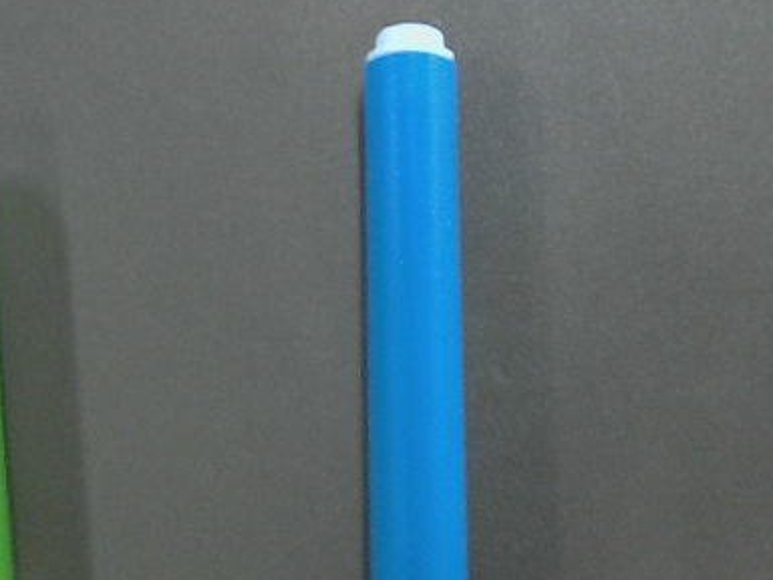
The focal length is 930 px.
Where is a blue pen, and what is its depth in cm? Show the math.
Location: (411, 87)
Edges: (369, 337), (461, 336)
Size in the image = sqrt((461 - 369)**2 + (337 - 336)**2) = 92 px
Actual size ~ 1.5 cm
Distance = focal length * actual size / size in the image = 930 * 1.5 / 92 = 15.2 cm
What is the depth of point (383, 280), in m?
0.15
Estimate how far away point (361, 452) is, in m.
0.17
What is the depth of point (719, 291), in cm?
16.5
